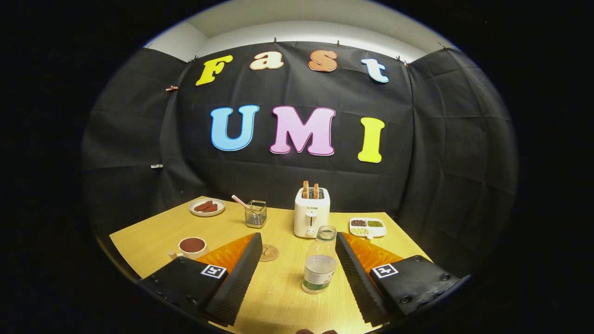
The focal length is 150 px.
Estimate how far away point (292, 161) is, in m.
0.81
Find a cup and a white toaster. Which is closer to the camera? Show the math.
Cup: pixel (192, 246), depth ~ 27.3 cm
White toaster: pixel (312, 209), depth ~ 48.3 cm
Compare the depths: 27.3 < 48.3
Closer: cup
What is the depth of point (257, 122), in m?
0.79
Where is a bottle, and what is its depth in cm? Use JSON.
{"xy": [320, 258], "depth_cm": 20.9}
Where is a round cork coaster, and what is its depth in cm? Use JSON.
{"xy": [269, 254], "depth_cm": 37.6}
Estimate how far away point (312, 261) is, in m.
0.21
